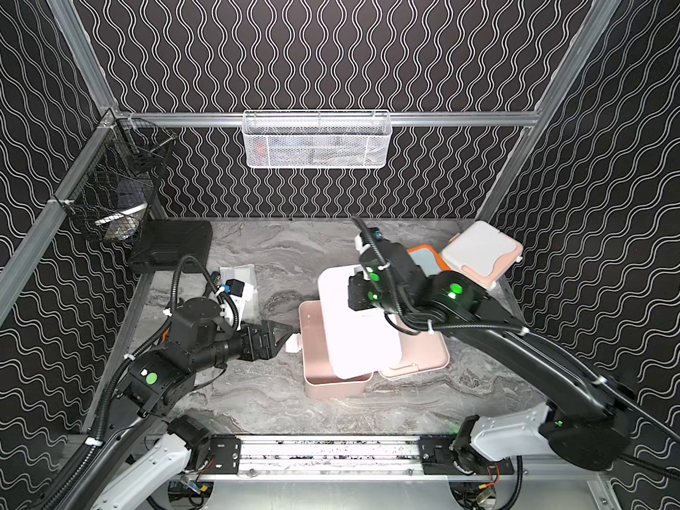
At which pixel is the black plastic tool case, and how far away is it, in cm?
(187, 244), 109.3 cm
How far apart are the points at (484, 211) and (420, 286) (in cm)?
87.8
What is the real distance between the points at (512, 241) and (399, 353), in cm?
54.6
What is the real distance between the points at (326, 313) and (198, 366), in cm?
26.2
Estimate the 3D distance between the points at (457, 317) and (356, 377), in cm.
30.0
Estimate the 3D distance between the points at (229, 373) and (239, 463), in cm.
21.0
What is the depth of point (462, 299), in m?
0.455
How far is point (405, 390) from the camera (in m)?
0.855
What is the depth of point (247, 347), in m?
0.590
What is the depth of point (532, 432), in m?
0.506
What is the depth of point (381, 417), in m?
0.817
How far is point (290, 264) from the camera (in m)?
1.108
